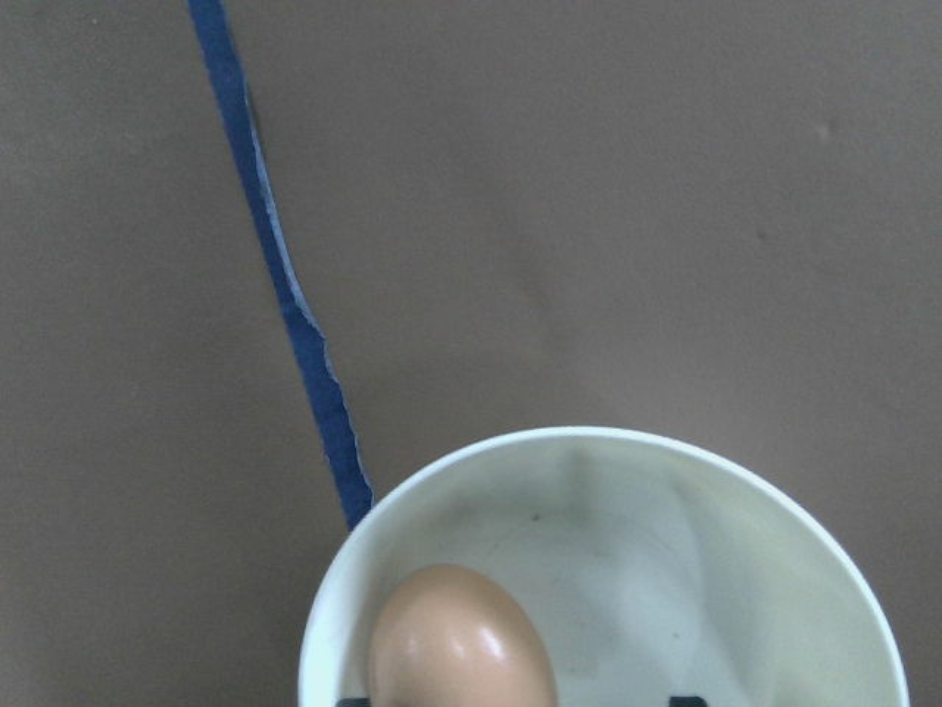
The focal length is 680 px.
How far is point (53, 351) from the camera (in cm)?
20.2
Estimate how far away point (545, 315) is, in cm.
18.1
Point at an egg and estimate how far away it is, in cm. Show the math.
Position in the image: (459, 642)
Opposite edges: (371, 636), (539, 636)
Span in pixels = 539 - 371 = 168 px
True span ≈ 4.0 cm
Depth = focal length * true span / span in pixels = 680 * 4.0 / 168 = 16.2 cm
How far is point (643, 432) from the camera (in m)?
0.18
